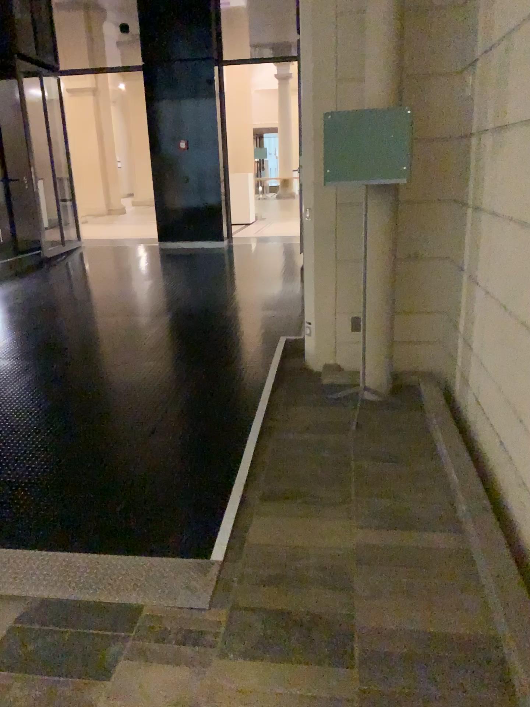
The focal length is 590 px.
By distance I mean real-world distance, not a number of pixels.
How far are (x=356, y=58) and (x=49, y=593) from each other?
11.3ft

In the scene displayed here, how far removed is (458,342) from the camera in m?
3.73

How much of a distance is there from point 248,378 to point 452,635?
240 cm

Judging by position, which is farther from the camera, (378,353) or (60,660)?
(378,353)

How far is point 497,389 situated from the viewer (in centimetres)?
288

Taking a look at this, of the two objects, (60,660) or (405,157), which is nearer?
(60,660)

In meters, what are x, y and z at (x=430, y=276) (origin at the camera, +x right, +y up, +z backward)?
(1.19, 0.54, -4.26)

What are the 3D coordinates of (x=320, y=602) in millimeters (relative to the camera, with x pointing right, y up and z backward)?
(198, -915, -2150)

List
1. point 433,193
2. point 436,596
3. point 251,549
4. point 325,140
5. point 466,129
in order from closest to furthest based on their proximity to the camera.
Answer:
point 436,596 < point 251,549 < point 325,140 < point 466,129 < point 433,193

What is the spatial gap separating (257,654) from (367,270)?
2.46m

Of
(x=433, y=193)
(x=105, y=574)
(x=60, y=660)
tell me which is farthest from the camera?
(x=433, y=193)

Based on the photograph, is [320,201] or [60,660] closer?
[60,660]

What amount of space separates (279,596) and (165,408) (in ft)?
5.75

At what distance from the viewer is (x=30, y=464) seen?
123 inches

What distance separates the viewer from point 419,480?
9.66 ft

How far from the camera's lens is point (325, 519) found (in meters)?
2.66

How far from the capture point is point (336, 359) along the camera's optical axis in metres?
4.39

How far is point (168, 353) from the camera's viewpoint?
454 centimetres

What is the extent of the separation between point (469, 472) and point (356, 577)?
103cm

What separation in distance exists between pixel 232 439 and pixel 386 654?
161cm

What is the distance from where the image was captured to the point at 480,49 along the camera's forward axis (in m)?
3.16

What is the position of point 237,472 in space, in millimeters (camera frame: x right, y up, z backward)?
(-147, -621, -3023)

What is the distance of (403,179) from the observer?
4.02 meters
